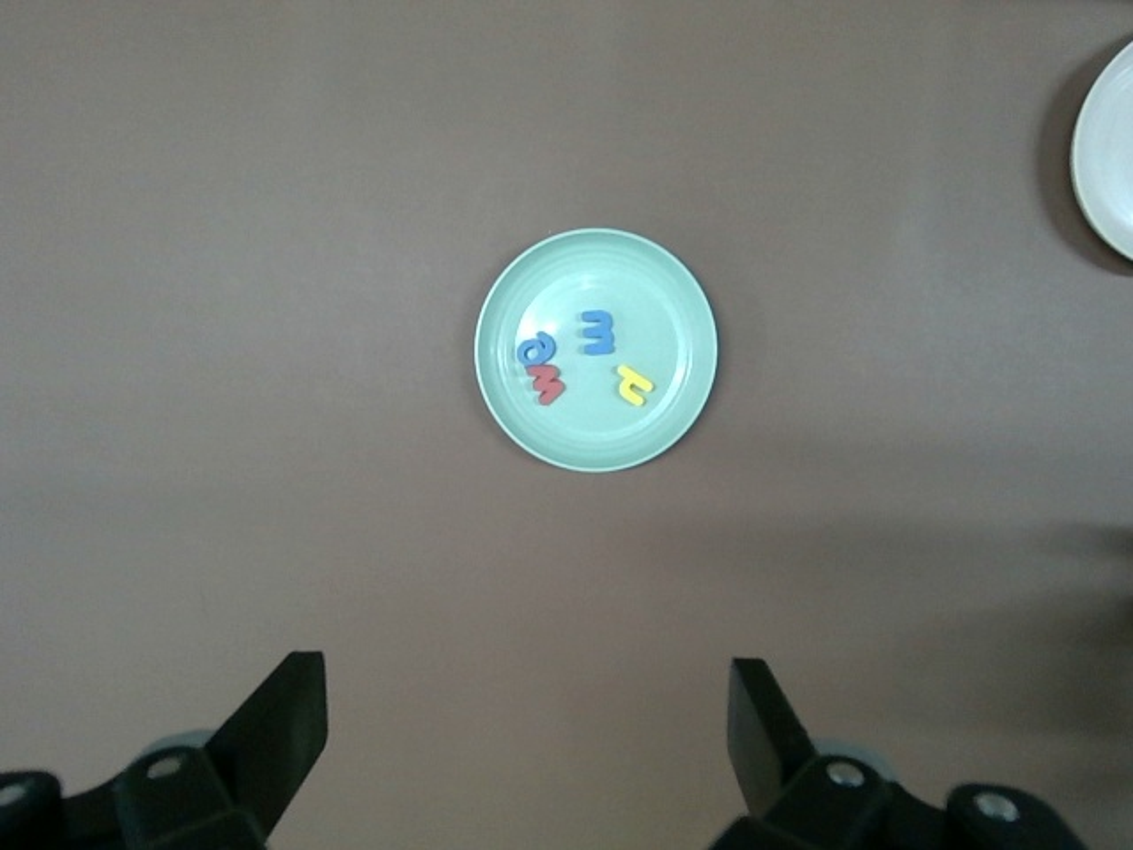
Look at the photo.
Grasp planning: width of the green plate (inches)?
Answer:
8
